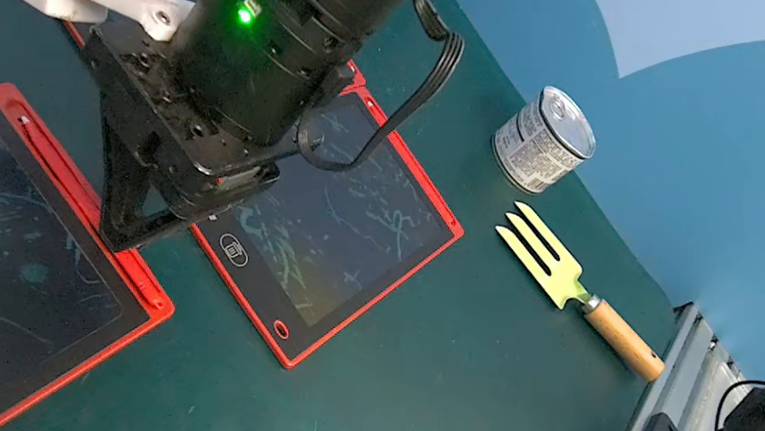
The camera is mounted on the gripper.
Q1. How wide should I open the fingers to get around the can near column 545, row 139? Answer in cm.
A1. The real width of the can near column 545, row 139 is roughly 8.9 cm.

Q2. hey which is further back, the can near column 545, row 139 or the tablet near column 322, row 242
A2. Of the can near column 545, row 139 and the tablet near column 322, row 242, the more distant from the viewpoint is the can.

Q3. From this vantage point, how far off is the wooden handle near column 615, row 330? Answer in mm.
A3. Along the camera's viewing axis, the wooden handle near column 615, row 330 is 515 mm out.

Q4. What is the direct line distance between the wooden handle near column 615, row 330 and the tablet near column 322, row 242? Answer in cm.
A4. Between the wooden handle near column 615, row 330 and the tablet near column 322, row 242, the distance is 29.2 cm.

